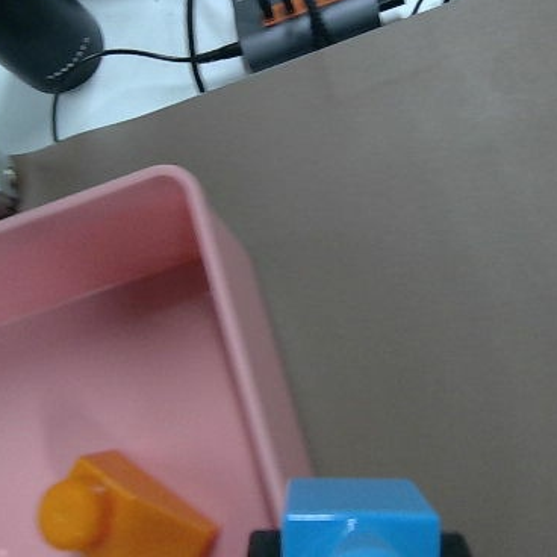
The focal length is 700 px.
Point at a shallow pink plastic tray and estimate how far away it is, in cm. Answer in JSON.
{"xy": [94, 321], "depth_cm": 35.6}
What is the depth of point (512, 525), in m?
0.298
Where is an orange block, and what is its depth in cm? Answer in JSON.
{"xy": [108, 510], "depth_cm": 28.6}
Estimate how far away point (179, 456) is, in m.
0.330
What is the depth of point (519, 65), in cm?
35.1
